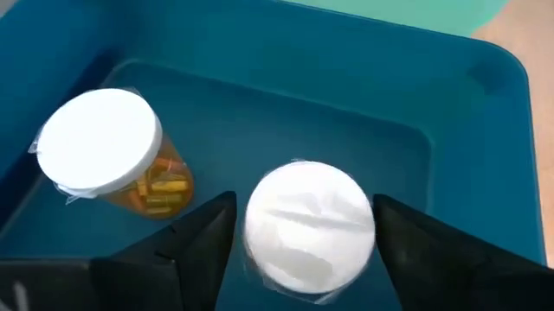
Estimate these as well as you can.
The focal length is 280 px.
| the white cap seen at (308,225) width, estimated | 4.2 centimetres |
